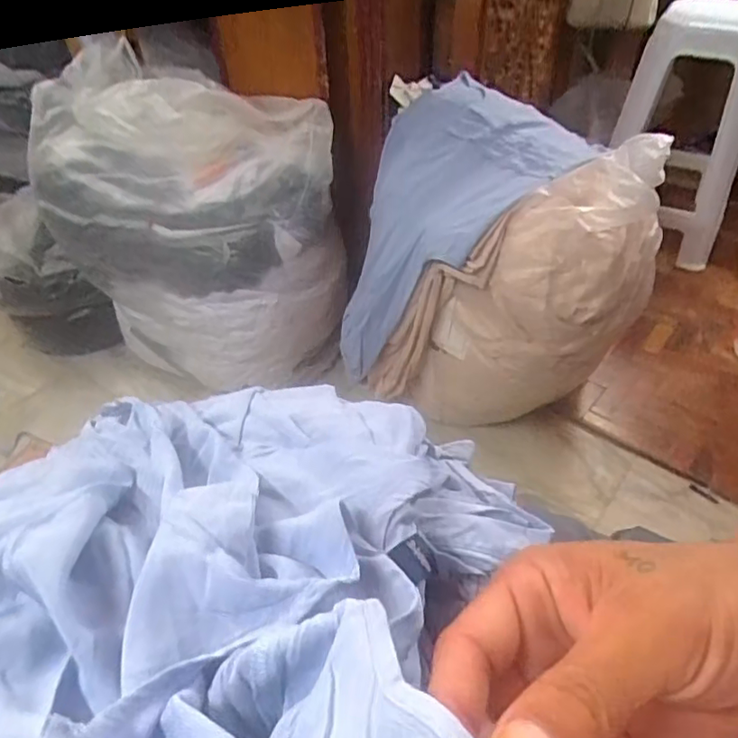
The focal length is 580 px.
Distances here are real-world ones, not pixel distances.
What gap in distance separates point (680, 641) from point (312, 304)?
1102 millimetres

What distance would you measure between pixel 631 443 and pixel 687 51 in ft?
3.909

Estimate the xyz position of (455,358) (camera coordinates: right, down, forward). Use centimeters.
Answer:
(16.7, -2.0, 112.1)

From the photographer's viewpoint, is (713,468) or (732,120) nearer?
(713,468)

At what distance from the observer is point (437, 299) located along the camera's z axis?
3.513 feet

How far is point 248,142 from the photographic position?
3.493 feet

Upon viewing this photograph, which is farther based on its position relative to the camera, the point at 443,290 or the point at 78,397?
the point at 78,397

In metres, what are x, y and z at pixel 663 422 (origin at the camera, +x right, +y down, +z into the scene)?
(0.653, 0.119, 1.282)

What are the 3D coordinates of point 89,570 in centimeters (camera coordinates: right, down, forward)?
(-14.2, 10.3, 29.5)

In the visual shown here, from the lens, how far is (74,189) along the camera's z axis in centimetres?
103.7

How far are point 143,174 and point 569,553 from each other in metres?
1.038

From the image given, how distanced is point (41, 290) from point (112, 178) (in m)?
0.372

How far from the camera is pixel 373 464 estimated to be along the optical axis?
0.351 metres

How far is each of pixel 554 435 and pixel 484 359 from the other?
32.5 cm

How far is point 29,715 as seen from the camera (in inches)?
9.53

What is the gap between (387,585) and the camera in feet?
0.970

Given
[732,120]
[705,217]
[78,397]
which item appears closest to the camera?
[78,397]

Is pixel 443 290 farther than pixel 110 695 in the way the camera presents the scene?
Yes

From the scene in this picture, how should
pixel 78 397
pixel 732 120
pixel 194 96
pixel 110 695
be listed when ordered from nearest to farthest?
pixel 110 695
pixel 194 96
pixel 78 397
pixel 732 120

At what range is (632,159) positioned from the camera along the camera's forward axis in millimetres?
1042

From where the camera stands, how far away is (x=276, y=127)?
1.129 m

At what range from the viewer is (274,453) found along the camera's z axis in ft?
1.241

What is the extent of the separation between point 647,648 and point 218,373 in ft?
3.661
